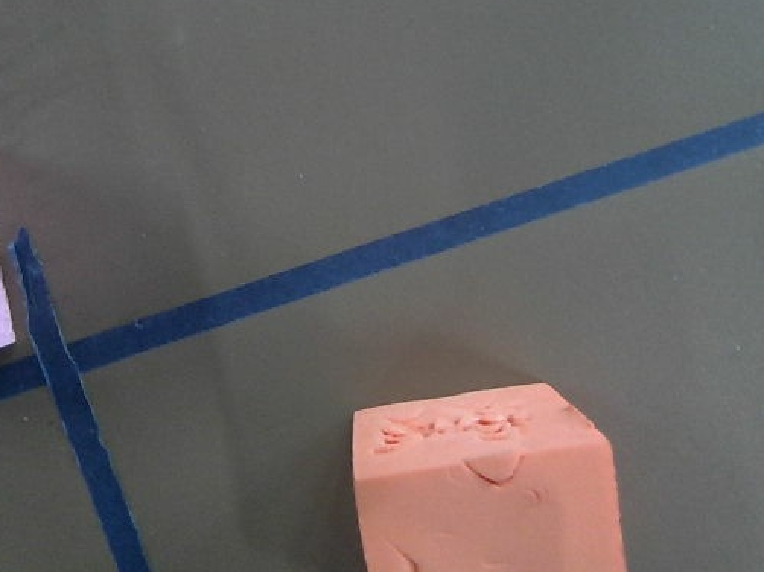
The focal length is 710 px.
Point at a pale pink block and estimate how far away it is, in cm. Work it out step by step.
Location: (487, 492)
Opposite edges: (357, 516), (615, 487)
Size in the image = sqrt((615 - 357)^2 + (516 - 487)^2) = 260 px
Real size: about 6.0 cm
Depth = focal length * real size / size in the image = 710 * 6.0 / 260 = 16.4 cm
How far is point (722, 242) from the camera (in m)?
0.23
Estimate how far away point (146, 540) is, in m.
0.22
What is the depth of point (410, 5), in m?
0.22
